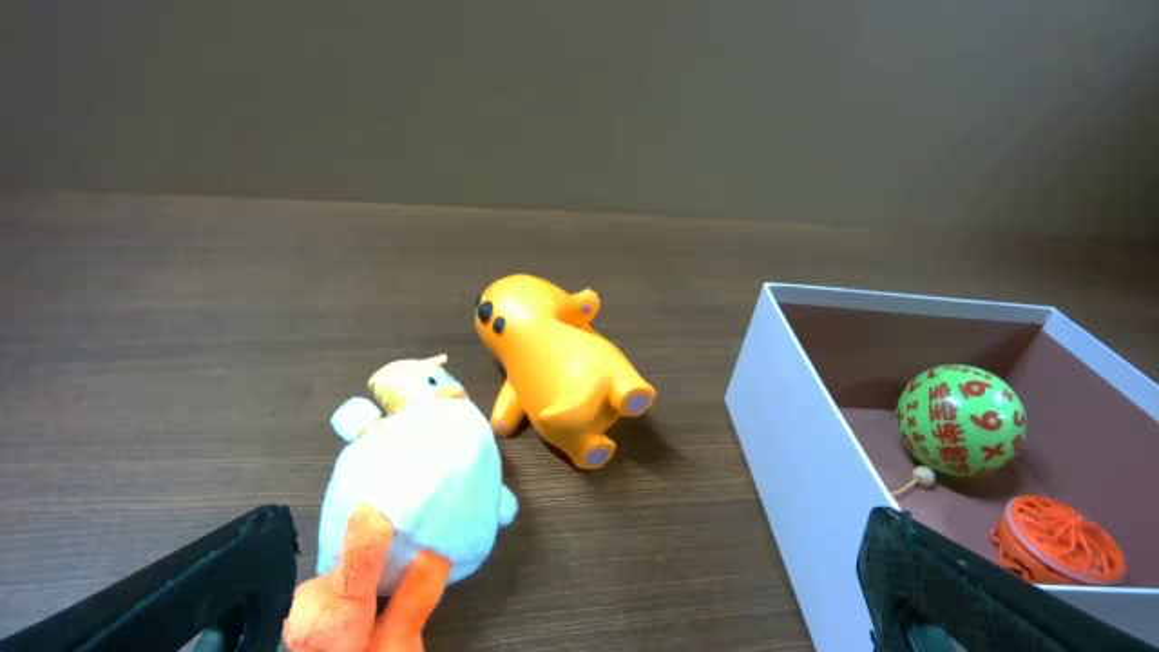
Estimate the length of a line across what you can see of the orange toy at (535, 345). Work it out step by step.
Real span ≈ 13.0 cm
Endpoints: (496, 281), (606, 462)
Span in pixels = √((606 - 496)² + (462 - 281)²) = 212 px
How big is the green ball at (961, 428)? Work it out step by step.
Real span ≈ 6.3 cm
Endpoints: (961, 364), (961, 475)
Span in pixels = 475 - 364 = 111 px
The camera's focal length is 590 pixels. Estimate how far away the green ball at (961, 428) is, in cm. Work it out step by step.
Depth = focal length × real span / span in pixels = 590 × 6.3 / 111 = 33.5 cm
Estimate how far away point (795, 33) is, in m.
0.555
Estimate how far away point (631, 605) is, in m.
0.266
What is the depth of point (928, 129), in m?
0.635
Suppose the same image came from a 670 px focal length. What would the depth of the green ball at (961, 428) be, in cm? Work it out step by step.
Depth = focal length × real span / span in pixels = 670 × 6.3 / 111 = 38.0 cm
